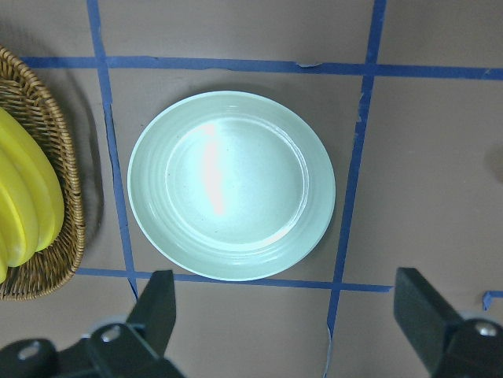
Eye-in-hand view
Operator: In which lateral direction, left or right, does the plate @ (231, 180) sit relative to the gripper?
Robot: left
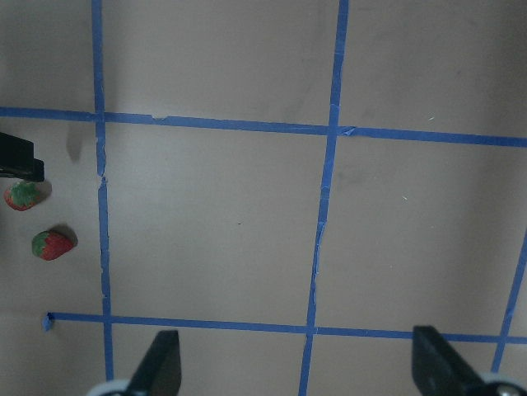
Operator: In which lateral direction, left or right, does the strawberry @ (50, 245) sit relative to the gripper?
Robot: left
